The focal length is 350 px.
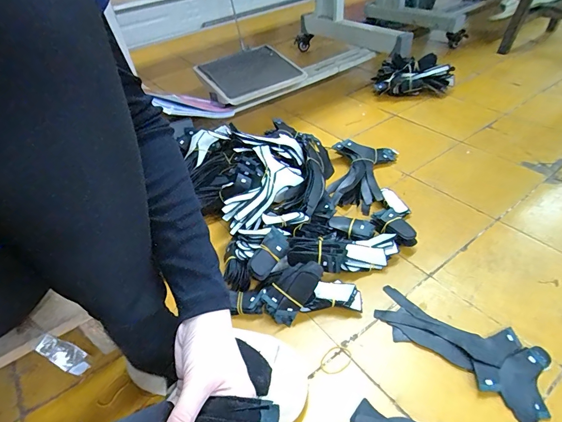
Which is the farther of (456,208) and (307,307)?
(456,208)

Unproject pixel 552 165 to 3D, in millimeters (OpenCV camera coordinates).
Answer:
(558, -94, 733)

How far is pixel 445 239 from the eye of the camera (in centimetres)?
61.8

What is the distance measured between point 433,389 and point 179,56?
4.648 feet

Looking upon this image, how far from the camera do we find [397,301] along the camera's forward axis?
544 millimetres

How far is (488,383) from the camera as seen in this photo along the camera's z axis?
1.433 feet

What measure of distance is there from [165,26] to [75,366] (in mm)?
1010

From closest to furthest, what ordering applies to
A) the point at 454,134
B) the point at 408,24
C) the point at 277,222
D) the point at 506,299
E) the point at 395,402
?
the point at 395,402 < the point at 506,299 < the point at 277,222 < the point at 454,134 < the point at 408,24

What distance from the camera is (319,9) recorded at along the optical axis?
1.23 m

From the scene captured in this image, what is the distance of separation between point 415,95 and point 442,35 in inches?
13.04

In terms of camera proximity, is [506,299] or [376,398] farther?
[506,299]

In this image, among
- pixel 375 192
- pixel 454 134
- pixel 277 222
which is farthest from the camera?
pixel 454 134

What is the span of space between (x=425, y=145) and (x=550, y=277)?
0.40m

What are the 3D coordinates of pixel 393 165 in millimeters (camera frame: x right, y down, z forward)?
(247, -99, 782)

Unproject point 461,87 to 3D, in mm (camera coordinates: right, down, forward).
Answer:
(478, -327, 946)

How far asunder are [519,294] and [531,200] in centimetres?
22.2

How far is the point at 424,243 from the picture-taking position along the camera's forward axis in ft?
2.02

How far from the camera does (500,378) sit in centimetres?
44.6

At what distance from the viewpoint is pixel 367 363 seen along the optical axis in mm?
481

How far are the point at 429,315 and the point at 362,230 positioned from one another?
0.18 m

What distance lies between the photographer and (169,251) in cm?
33.4

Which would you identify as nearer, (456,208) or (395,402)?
(395,402)

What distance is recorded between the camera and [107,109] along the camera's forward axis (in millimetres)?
281
